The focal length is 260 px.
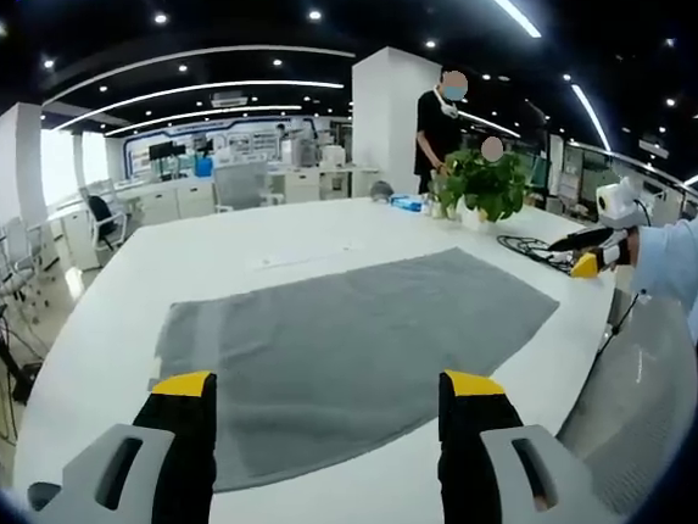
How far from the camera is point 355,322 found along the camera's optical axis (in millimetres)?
381

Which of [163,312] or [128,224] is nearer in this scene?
[163,312]

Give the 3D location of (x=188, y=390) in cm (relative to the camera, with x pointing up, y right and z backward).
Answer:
(-5.2, -6.4, -8.0)

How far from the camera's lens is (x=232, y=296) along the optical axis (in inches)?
16.93

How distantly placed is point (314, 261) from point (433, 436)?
0.450m

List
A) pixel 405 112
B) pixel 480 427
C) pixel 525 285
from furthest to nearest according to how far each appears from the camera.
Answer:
pixel 405 112
pixel 525 285
pixel 480 427

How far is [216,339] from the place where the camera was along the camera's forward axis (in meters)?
0.324

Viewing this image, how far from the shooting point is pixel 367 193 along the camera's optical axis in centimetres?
371.6

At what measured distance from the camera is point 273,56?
3.217 metres

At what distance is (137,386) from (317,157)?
12.574ft

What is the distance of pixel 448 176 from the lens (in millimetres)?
850

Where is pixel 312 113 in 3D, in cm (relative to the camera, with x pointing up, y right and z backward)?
(359.8, -86.2, -552.8)

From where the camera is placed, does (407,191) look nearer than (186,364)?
No

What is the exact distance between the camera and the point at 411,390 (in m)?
0.264

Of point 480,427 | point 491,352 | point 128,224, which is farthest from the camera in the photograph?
point 128,224

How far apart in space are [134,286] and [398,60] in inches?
152.10

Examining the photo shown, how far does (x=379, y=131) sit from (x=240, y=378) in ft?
11.959

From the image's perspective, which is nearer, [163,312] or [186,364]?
[186,364]

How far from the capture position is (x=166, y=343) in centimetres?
30.0

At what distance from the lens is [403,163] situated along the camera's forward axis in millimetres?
3344

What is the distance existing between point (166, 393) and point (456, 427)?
0.109 metres

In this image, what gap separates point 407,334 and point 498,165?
2.305 ft

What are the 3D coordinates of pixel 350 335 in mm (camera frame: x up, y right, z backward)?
(-103, 2, -352)
